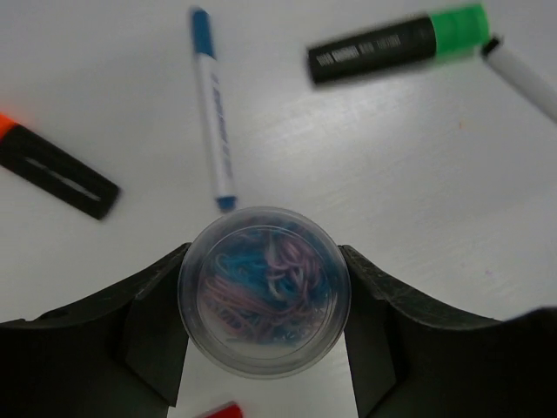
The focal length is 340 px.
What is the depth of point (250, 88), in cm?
21.5
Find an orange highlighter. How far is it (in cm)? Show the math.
Position in the image: (28, 154)
Edge pixels: (40, 187), (62, 149)
Span in the image = √((62 - 40)² + (187 - 149)²) = 44 px
True span ≈ 2.6 cm
Depth = focal length · true span / span in the image = 340 · 2.6 / 44 = 20.1 cm
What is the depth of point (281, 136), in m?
0.213
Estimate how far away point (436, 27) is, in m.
0.196
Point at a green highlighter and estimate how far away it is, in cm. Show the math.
Position in the image: (444, 32)
Edge pixels: (308, 63), (488, 22)
Span in the image = √((488 - 308)² + (63 - 22)²) = 185 px
True span ≈ 10.7 cm
Depth = focal length · true span / span in the image = 340 · 10.7 / 185 = 19.7 cm
